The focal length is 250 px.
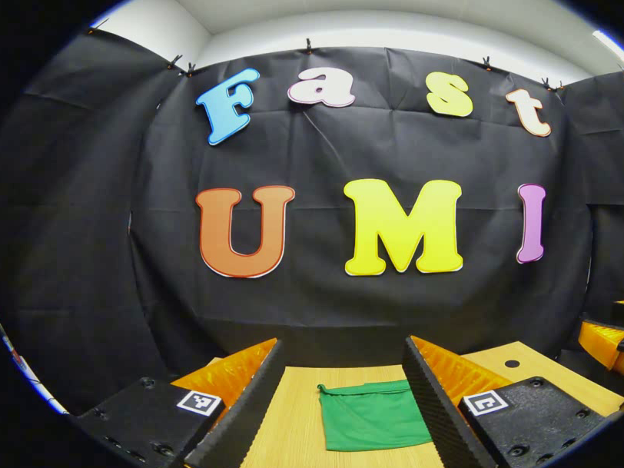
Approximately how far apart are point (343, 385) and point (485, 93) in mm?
1217

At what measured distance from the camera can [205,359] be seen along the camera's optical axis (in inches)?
26.33

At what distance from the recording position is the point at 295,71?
70.2 centimetres

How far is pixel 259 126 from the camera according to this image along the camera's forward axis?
0.698 metres

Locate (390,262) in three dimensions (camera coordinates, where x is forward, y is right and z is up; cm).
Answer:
(61.7, 20.6, -8.5)

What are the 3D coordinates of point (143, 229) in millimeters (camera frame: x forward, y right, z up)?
(623, -521, 22)

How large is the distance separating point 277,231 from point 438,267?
0.452 metres

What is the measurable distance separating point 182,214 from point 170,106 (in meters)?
0.480

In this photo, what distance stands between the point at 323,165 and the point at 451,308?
592 millimetres

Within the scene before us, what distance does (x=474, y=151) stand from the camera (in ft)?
1.987

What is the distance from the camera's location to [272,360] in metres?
0.117

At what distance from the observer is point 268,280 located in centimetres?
65.2

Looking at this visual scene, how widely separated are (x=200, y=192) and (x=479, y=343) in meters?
1.044

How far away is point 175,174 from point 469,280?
37.96 inches

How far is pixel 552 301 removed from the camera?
526 mm

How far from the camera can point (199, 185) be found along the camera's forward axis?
2.294 ft

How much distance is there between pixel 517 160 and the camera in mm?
567

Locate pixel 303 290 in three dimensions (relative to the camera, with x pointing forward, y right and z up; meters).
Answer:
(0.640, -0.026, -0.169)

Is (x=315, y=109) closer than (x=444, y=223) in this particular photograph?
No

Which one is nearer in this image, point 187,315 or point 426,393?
point 426,393

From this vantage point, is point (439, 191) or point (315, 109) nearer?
point (439, 191)
